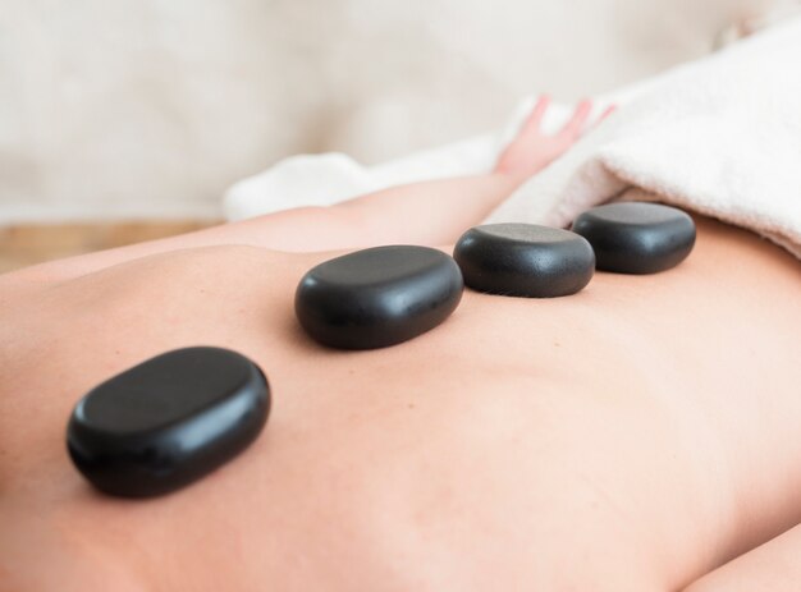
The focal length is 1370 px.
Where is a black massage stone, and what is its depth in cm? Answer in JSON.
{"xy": [166, 422], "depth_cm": 46.8}
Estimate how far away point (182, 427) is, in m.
0.467
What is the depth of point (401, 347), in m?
0.534
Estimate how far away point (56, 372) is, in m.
0.519
